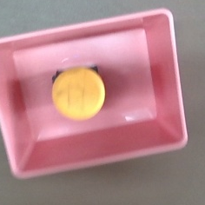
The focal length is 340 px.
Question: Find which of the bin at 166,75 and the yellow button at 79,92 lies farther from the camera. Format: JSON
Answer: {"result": "bin"}

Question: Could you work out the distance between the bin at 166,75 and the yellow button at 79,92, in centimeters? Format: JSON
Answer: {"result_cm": 8.4}

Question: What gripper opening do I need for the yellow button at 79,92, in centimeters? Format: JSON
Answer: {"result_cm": 3.9}

